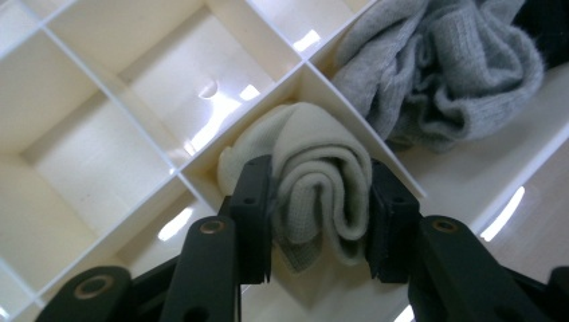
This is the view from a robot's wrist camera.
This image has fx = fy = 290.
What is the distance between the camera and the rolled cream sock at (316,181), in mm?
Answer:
65
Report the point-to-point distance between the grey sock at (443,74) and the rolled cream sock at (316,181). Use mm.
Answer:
61
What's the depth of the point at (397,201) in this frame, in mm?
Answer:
66
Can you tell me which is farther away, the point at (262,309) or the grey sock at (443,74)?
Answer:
point at (262,309)
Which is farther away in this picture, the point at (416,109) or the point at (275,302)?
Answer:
point at (275,302)
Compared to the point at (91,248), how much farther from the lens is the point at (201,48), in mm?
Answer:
50
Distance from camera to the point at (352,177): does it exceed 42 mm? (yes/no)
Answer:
yes
